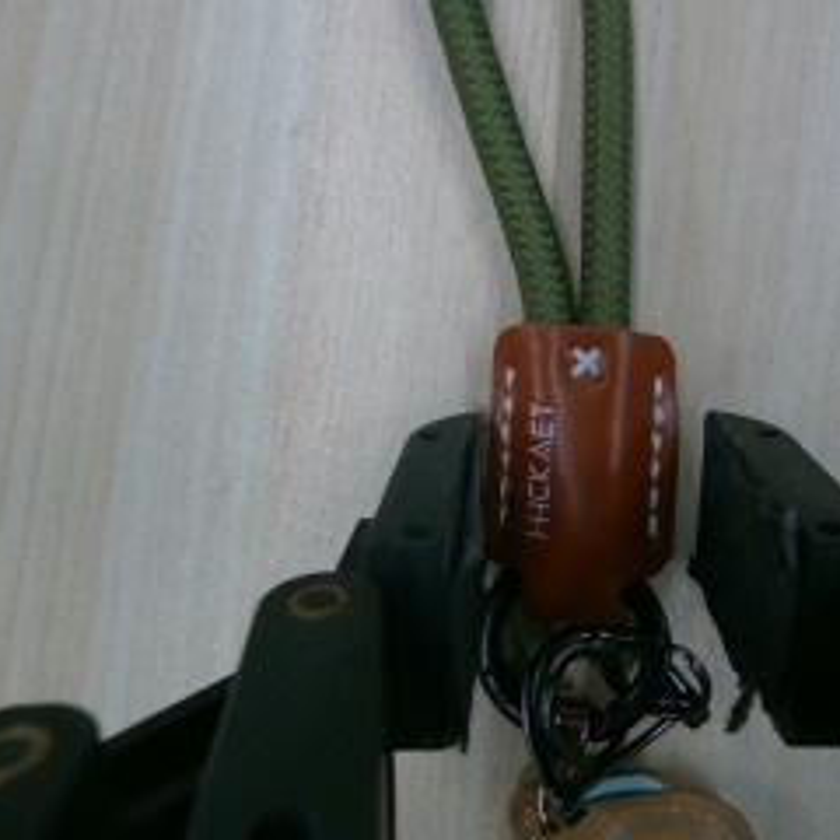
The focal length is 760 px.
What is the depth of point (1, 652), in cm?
11.1
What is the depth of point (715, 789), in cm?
11.2
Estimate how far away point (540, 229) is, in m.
0.104
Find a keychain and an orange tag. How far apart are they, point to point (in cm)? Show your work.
Keychain: at (593, 691), depth ≈ 10.7 cm
Orange tag: at (582, 425), depth ≈ 8.4 cm
Offset across the image ≈ 3.8 cm
Depth offset = 10.7 − 8.4 = 2.3 cm
Total distance = √(offset across the image² + depth offset²) = √(3.8² + 2.3²) = 4.4 cm
